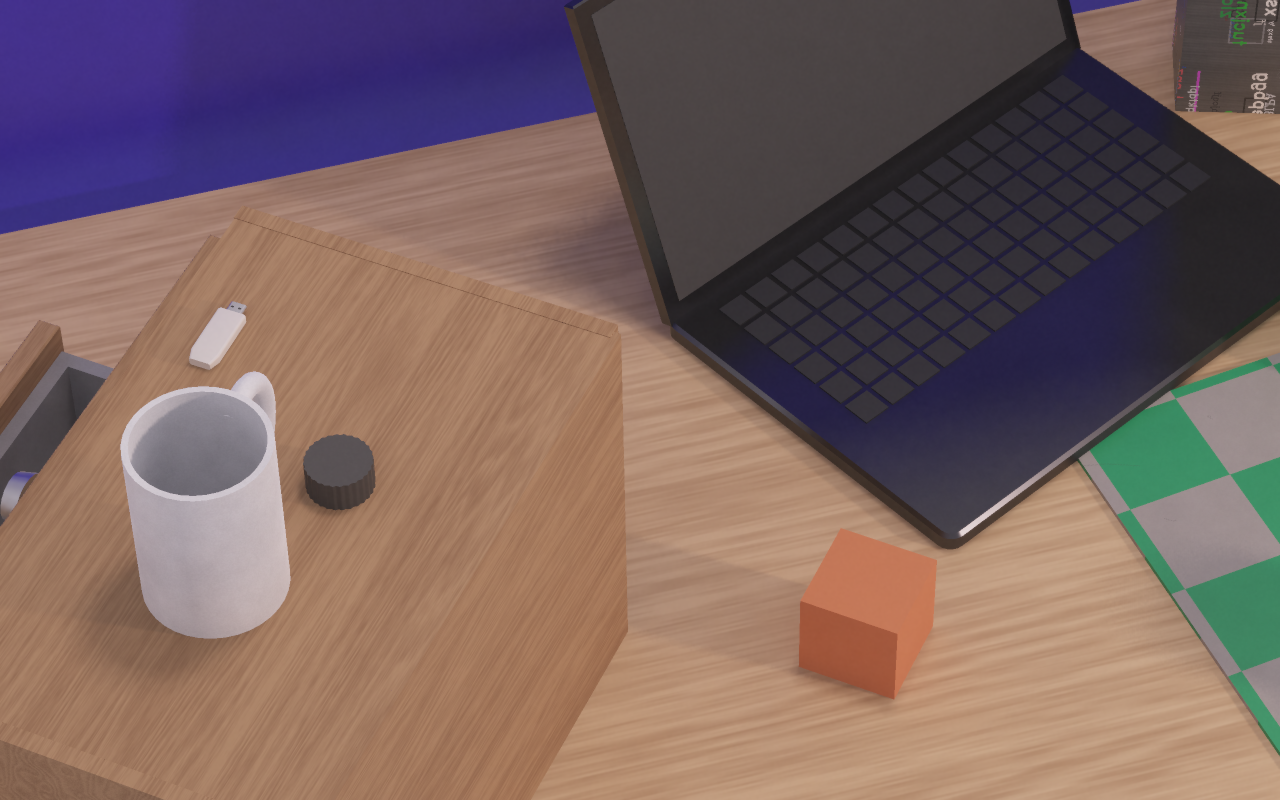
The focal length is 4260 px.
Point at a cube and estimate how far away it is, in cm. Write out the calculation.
Location: (867, 613)
Endpoints: (842, 681), (889, 545)
Span in pixels = √((889 − 842)² + (681 − 545)²) = 144 px
Real span ≈ 7.1 cm
Distance from the camera = focal length × real span ÷ span in pixels = 4260 × 7.1 ÷ 144 = 210.0 cm
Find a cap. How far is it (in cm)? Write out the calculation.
Location: (339, 472)
Endpoints: (335, 434), (342, 509)
Span in pixels = √((342 − 335)² + (509 − 434)²) = 75 px
Real span ≈ 3.5 cm
Distance from the camera = focal length × real span ÷ span in pixels = 4260 × 3.5 ÷ 75 = 198.8 cm
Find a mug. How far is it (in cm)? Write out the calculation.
Location: (199, 535)
Endpoints: (194, 387), (216, 637)
Span in pixels = √((216 − 194)² + (637 − 387)²) = 251 px
Real span ≈ 11.0 cm
Distance from the camera = focal length × real span ÷ span in pixels = 4260 × 11.0 ÷ 251 = 186.7 cm
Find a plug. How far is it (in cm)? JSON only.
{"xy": [218, 336], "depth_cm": 196.2}
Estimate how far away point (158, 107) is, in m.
2.339
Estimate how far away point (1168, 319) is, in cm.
225.0
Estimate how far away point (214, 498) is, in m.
1.782
